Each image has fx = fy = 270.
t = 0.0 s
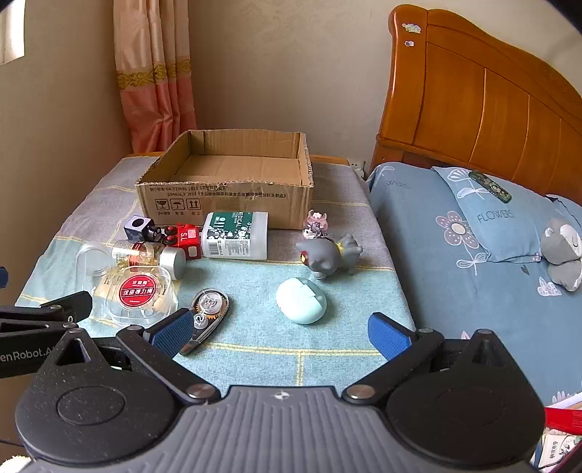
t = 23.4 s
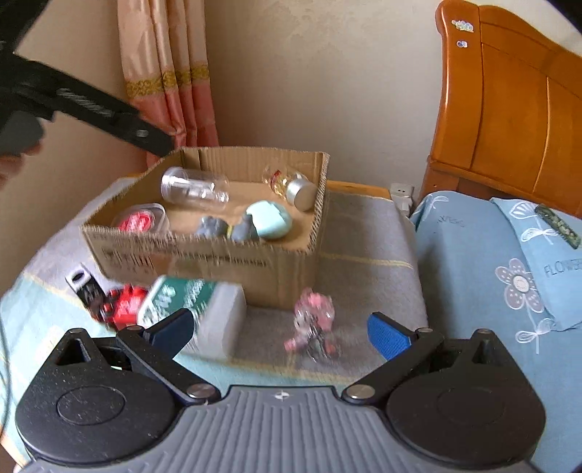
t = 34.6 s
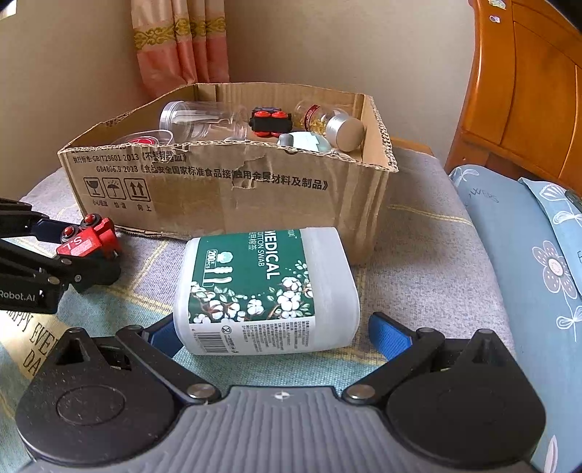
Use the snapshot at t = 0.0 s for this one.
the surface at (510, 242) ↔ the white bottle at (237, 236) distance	702 mm.
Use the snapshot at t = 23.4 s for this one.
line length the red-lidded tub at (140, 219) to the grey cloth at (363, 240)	281 mm.
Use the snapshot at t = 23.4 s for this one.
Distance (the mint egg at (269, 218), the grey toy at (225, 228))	57 mm.
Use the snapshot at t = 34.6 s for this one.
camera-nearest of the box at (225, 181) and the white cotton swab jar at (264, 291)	The white cotton swab jar.
